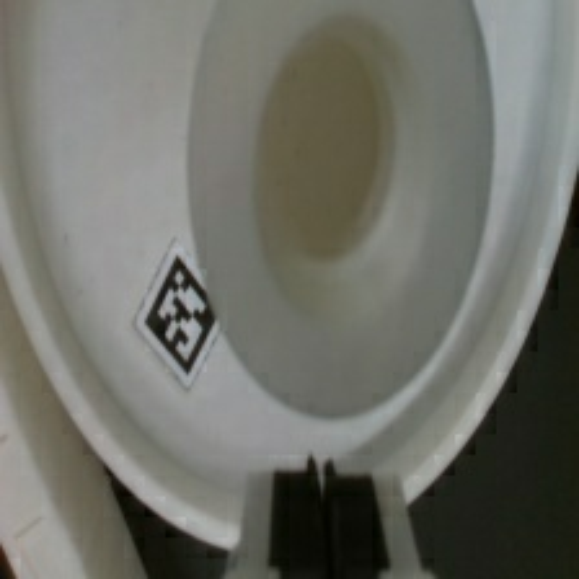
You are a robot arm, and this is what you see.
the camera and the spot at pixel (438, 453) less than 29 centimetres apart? yes
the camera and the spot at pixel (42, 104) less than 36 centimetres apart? yes
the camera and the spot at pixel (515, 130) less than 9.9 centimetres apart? no
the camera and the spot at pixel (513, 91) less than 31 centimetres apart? yes
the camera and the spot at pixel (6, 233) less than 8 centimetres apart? no
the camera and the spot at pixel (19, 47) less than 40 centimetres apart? yes
